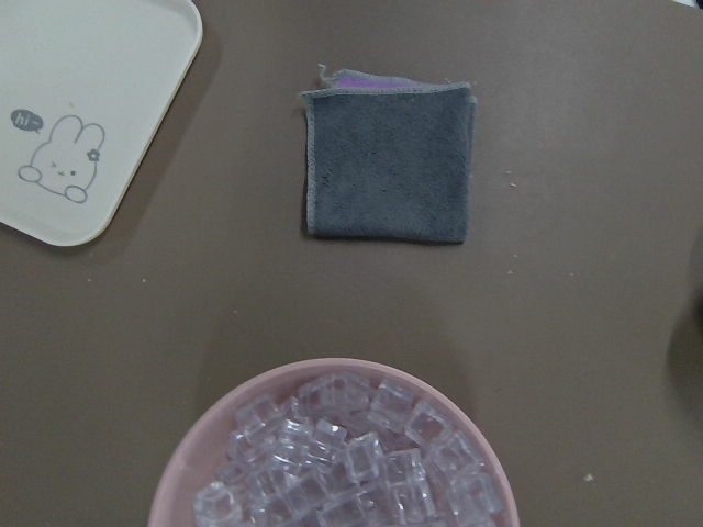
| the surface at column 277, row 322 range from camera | 384 millimeters. |
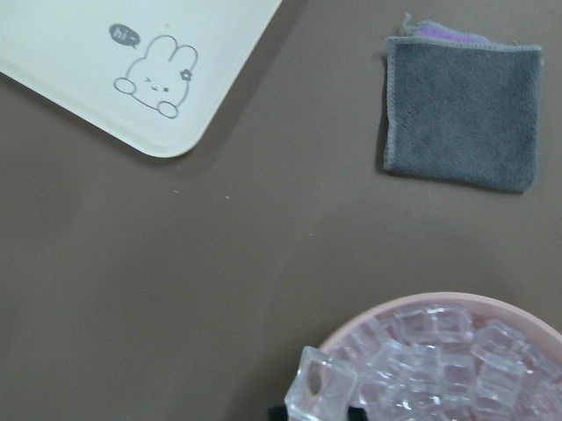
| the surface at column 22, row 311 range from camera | 322 millimeters. |
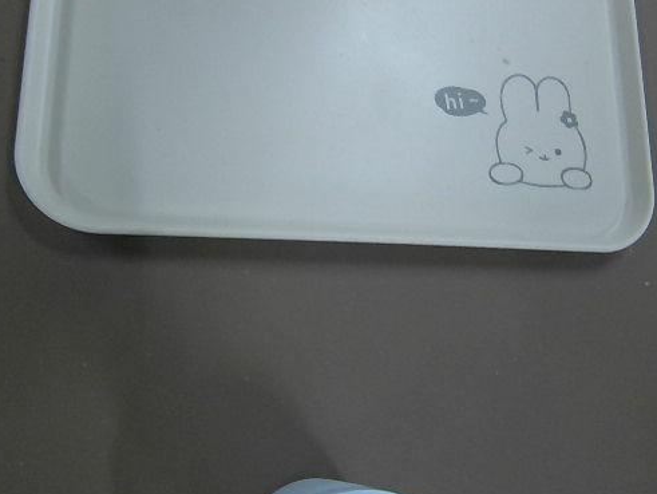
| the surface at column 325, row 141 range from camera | 300 millimeters. |
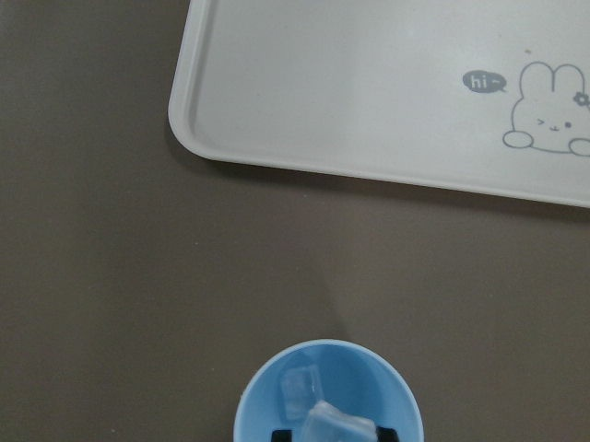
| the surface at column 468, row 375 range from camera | 253 millimeters. |
